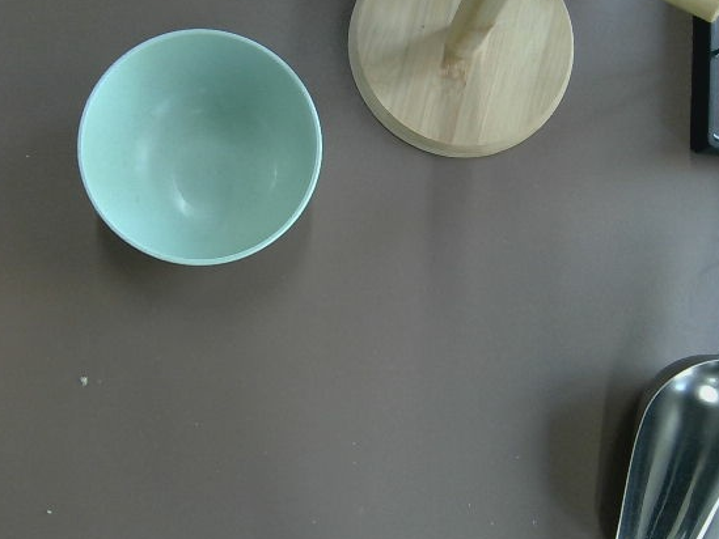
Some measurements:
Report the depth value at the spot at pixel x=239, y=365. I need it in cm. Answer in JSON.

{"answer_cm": 38.2}

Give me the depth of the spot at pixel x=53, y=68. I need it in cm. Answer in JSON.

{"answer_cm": 39.0}

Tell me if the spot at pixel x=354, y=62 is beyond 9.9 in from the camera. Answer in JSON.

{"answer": true}

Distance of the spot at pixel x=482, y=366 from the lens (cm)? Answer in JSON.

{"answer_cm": 39.5}

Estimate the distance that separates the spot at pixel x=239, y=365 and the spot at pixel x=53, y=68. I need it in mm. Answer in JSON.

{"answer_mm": 228}

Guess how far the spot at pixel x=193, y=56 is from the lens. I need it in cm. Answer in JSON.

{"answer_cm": 35.1}

